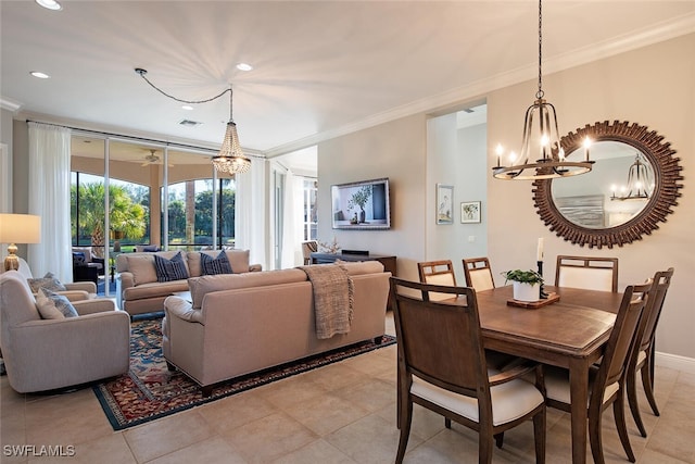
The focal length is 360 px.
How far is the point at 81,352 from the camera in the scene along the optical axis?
2.71 meters

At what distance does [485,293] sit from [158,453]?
2342 millimetres

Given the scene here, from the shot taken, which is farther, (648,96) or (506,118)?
(506,118)

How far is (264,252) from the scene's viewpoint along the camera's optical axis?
8.26 metres

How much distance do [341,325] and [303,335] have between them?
1.24ft

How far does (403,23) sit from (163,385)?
141 inches

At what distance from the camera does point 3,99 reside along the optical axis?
489 centimetres

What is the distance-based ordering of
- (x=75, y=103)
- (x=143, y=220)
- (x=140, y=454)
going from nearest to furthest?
(x=140, y=454) < (x=75, y=103) < (x=143, y=220)

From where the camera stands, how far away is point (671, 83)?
3.15m

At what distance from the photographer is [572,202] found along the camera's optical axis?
369 centimetres

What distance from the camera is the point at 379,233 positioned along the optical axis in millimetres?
5742

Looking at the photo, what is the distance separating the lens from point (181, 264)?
549cm

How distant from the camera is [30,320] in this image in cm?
260

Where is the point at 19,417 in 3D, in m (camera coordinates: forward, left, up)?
(2.35, 2.15, -1.21)

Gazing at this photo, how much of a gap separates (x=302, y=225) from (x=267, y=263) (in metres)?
1.78

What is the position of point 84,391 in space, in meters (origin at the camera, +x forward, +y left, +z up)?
(2.75, 2.01, -1.22)

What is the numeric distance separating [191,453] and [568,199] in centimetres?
391

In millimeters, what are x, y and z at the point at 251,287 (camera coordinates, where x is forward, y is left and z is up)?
(2812, 751, -433)

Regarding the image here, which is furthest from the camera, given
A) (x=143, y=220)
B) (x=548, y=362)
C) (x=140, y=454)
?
(x=143, y=220)

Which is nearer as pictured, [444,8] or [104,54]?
[444,8]

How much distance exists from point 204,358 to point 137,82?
11.8 feet

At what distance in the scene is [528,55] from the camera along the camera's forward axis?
3672 millimetres

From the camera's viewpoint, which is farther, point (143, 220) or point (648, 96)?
point (143, 220)
